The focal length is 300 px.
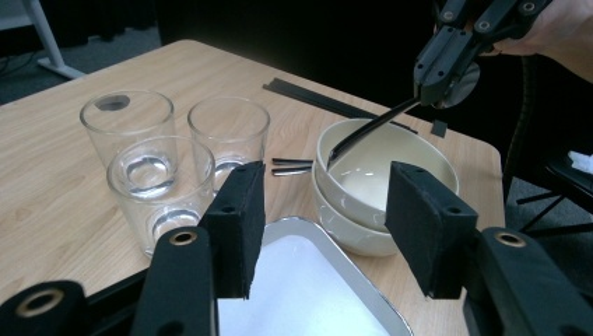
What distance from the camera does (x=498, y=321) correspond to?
59 millimetres

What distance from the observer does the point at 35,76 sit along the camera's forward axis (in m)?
1.493

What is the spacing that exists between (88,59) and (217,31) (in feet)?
3.432

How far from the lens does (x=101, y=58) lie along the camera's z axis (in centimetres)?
170.7

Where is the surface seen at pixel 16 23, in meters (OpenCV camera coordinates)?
(-1.261, -0.657, 1.358)

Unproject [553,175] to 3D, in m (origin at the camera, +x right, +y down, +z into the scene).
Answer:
(0.668, 0.016, 0.786)

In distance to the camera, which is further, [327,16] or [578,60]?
[327,16]

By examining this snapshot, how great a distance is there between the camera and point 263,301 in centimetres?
23.5

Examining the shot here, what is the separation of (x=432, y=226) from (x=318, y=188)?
17.8 centimetres

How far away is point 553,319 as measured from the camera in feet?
0.147

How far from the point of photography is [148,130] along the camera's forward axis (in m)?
0.248

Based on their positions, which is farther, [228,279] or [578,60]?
[578,60]

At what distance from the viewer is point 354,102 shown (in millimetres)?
499

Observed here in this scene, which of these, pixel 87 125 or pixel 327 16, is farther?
pixel 327 16

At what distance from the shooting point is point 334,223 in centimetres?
24.7

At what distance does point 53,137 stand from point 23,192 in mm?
84

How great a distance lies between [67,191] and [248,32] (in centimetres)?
89.6

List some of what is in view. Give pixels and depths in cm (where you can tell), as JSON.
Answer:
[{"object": "stacked bowls", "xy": [364, 210], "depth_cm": 21.8}, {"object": "utensil", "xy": [367, 129]}]
